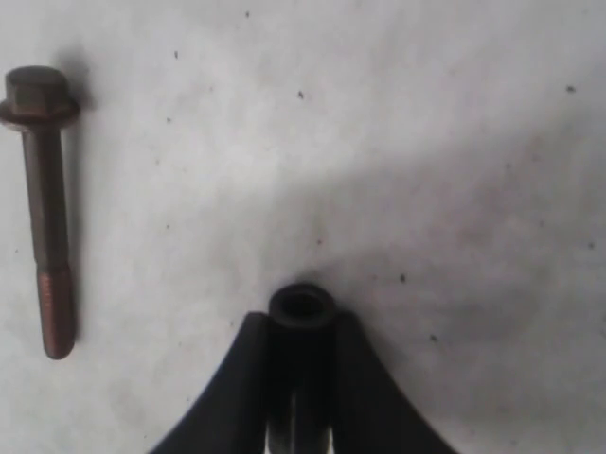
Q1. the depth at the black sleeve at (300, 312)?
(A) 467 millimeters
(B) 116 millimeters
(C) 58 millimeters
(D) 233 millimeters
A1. B

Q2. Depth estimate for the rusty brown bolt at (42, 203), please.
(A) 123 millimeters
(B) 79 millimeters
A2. A

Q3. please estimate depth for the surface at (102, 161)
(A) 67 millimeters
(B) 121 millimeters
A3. B

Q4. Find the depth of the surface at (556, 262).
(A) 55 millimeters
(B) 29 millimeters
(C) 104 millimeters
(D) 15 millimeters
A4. C

